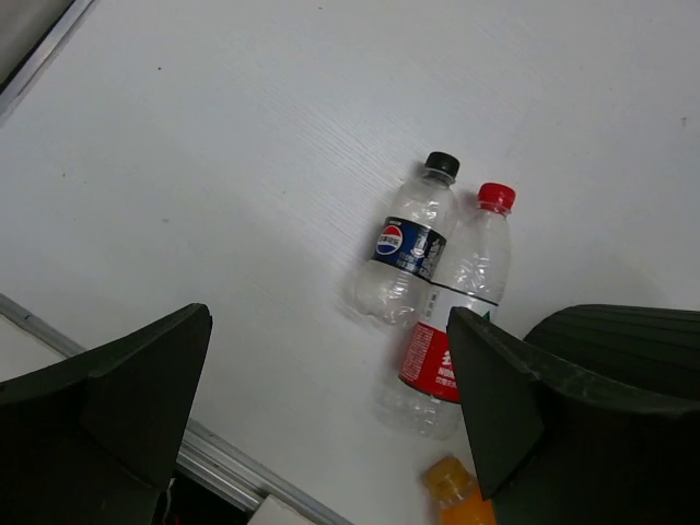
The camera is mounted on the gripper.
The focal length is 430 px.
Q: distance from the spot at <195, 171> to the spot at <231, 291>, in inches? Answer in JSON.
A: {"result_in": 4.5}
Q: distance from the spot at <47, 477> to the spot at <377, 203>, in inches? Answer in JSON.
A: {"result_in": 14.1}
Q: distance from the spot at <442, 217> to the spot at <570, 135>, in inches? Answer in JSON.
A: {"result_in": 7.1}
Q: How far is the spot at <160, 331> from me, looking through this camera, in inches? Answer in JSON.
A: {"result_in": 4.5}
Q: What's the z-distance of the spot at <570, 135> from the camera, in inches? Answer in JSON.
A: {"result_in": 16.7}
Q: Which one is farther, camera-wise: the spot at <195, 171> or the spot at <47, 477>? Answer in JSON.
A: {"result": "spot at <195, 171>"}
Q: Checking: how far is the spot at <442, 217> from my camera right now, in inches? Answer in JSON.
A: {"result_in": 14.2}
